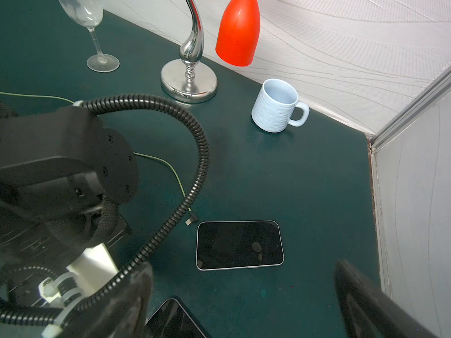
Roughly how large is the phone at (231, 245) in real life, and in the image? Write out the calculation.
True span: about 15.4 cm
Edges: (196, 246), (281, 244)
Apparent span = sqrt((281 - 196)^2 + (246 - 244)^2) = 85 px
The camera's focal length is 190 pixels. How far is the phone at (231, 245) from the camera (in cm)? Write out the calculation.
Depth = focal length * true span / apparent span = 190 * 15.4 / 85 = 34.4 cm
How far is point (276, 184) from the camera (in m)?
0.423
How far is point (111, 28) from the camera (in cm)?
57.2
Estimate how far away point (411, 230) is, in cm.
40.7
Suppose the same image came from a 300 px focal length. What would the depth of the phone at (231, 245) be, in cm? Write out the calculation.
Depth = focal length * true span / apparent span = 300 * 15.4 / 85 = 54.4 cm
